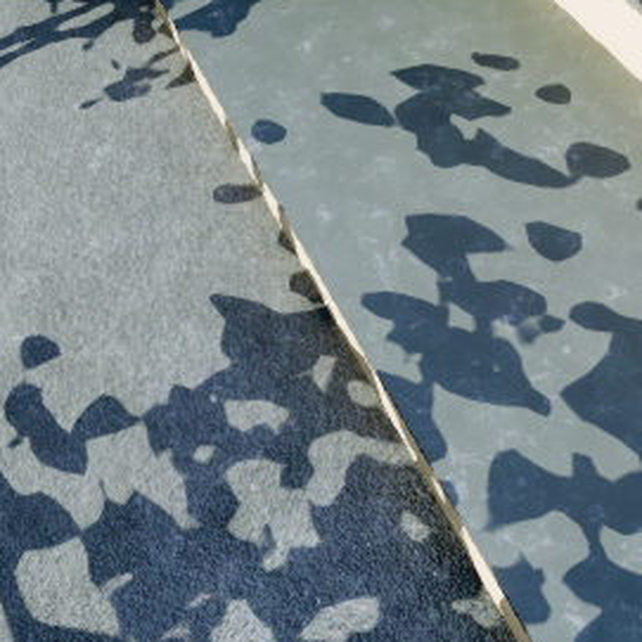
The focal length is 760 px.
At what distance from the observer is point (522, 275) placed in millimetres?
1892

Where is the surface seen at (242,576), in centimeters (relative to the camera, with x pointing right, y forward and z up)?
(-19, 179, -55)

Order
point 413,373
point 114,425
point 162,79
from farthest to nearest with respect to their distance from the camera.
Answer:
point 162,79 → point 114,425 → point 413,373

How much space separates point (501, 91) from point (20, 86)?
1545mm

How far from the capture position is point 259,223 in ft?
7.03

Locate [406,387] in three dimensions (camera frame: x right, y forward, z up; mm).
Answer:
(175, 1792, -134)

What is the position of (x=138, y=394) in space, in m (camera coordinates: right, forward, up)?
(-0.48, 1.95, -0.18)

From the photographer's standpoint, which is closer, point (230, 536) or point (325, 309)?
point (230, 536)

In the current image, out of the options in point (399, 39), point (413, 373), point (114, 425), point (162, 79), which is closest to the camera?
point (413, 373)

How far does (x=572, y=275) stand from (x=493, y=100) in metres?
0.54

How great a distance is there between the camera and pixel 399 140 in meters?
2.06

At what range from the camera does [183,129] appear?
7.51ft

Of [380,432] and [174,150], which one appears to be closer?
[380,432]

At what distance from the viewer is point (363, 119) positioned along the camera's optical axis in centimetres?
209

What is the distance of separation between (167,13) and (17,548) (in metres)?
1.64

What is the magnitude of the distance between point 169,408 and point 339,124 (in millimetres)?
895

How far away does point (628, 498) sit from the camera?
170 cm

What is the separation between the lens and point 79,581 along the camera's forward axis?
178cm

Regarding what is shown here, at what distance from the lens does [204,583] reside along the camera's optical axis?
1782mm

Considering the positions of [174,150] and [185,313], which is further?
[174,150]

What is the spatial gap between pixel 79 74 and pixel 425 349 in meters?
1.49

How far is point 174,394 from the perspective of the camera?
6.41ft

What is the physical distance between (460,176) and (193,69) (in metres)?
0.94
